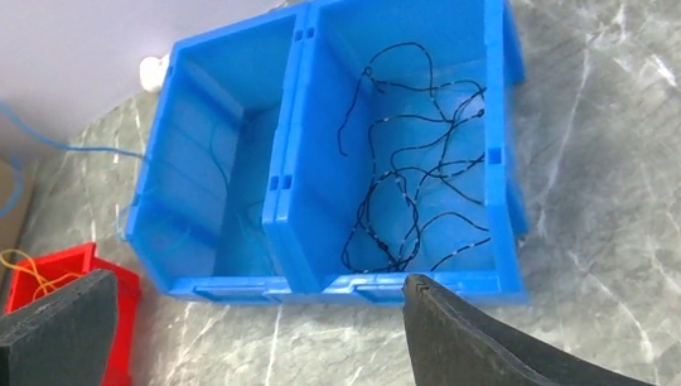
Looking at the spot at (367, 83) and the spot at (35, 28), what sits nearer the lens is the spot at (367, 83).
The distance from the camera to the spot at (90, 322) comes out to 12 centimetres.
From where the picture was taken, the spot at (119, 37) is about 65 centimetres away.
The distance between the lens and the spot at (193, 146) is 52 centimetres.
